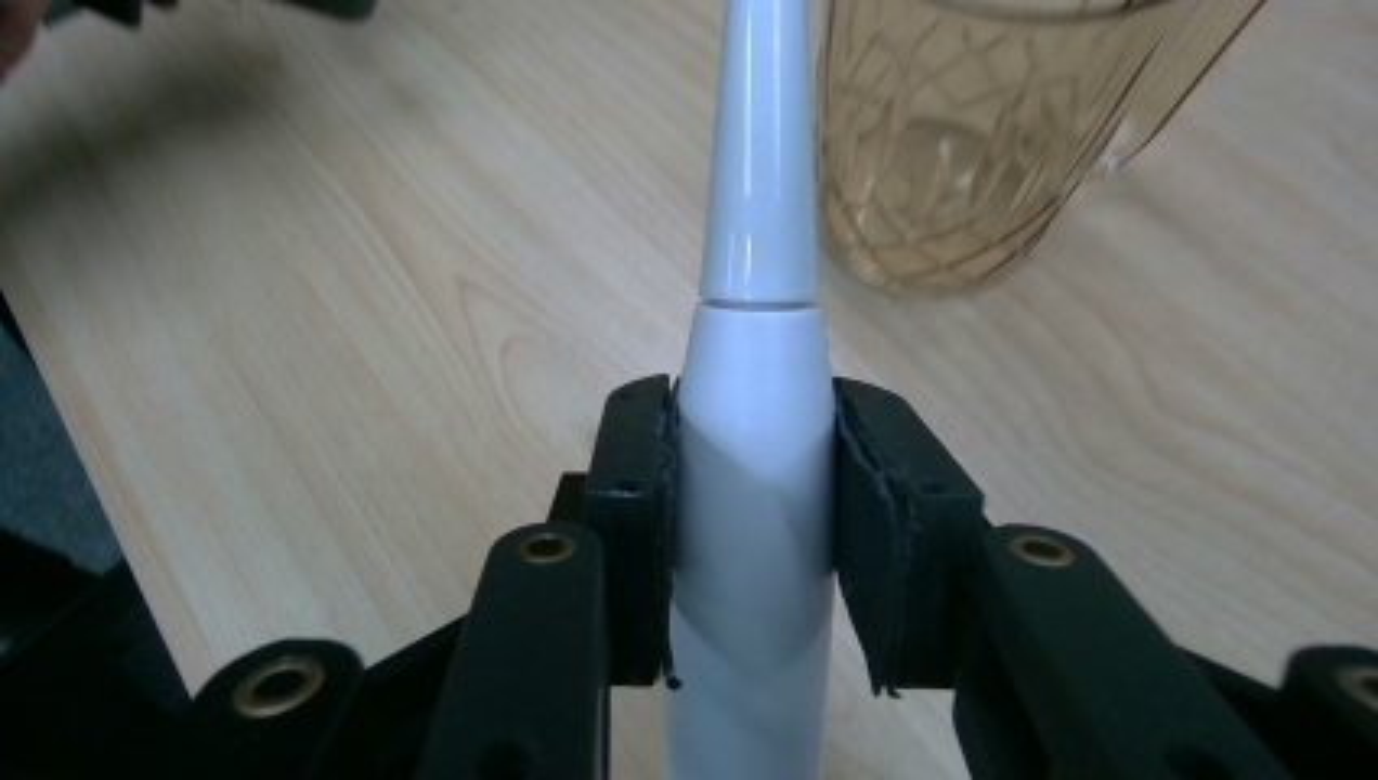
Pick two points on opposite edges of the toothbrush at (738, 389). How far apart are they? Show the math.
True size ≈ 1.9 cm
Edges: (680, 388), (830, 392)
Size in pixels = √((830 - 680)² + (392 - 388)²) = 150 px
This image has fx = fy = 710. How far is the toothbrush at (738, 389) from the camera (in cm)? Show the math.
Depth = focal length × true size / size in pixels = 710 × 1.9 / 150 = 9.0 cm
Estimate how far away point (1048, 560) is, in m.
0.07
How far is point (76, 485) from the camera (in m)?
0.88
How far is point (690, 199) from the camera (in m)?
0.23
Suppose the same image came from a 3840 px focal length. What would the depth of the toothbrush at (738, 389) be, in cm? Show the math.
Depth = focal length × true size / size in pixels = 3840 × 1.9 / 150 = 48.6 cm
